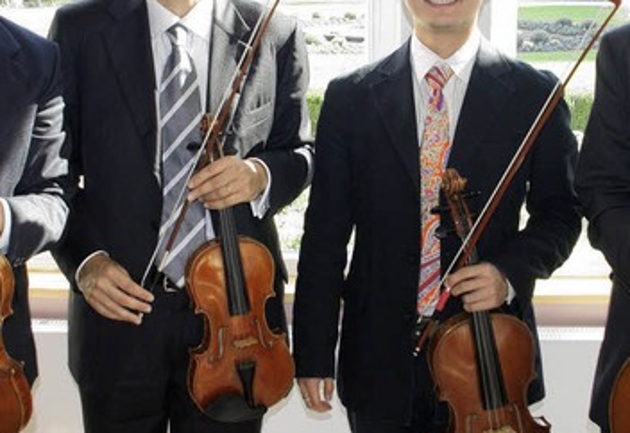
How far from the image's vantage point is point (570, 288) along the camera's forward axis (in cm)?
301

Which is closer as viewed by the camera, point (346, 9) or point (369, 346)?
point (369, 346)

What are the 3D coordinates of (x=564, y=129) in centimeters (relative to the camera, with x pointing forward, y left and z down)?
(201, -48, -17)

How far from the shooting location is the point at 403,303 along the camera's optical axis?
2.00m

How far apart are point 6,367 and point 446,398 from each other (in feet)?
2.44

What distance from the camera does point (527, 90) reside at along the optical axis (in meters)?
2.00

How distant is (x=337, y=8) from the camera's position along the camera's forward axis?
300cm

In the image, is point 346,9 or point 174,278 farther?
point 346,9

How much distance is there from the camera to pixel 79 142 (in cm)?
212

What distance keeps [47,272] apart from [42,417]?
16.9 inches

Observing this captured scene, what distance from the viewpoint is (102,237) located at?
207 centimetres

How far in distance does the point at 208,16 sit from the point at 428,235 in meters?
0.63

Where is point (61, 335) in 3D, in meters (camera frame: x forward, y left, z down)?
(2.97, 0.71, 0.33)

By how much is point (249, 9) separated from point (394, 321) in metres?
0.72

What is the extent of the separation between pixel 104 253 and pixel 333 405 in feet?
3.75

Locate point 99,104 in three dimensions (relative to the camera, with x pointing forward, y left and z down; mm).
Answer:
(2062, 425, -221)

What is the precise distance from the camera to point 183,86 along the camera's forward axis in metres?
2.06

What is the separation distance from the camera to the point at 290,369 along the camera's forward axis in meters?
2.00

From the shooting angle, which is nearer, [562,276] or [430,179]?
[430,179]

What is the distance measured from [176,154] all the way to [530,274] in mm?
713

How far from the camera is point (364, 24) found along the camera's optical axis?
9.87 feet
